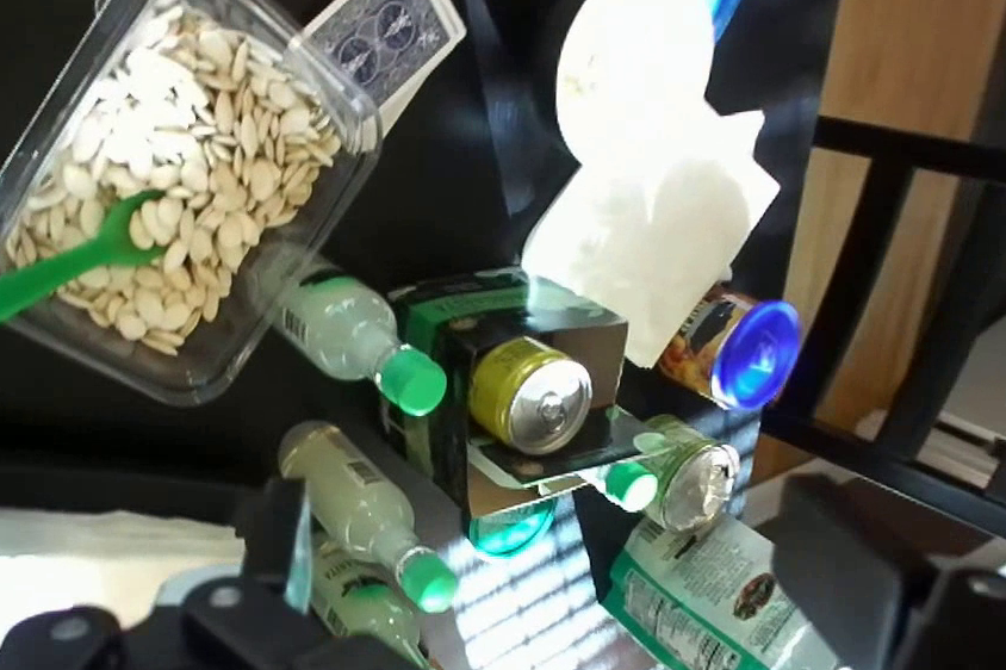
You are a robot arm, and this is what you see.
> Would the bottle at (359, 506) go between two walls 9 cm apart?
yes
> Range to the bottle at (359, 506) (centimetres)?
49.3 cm
